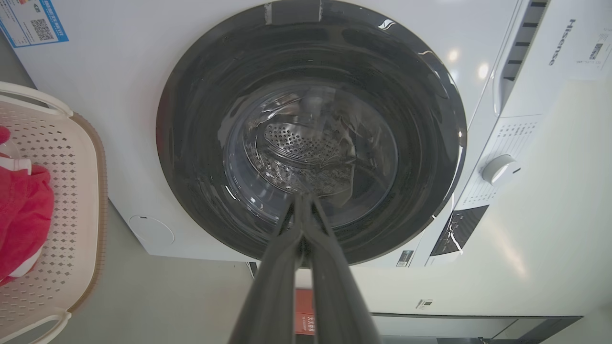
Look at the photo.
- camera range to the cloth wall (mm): not in frame
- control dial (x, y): 497,169
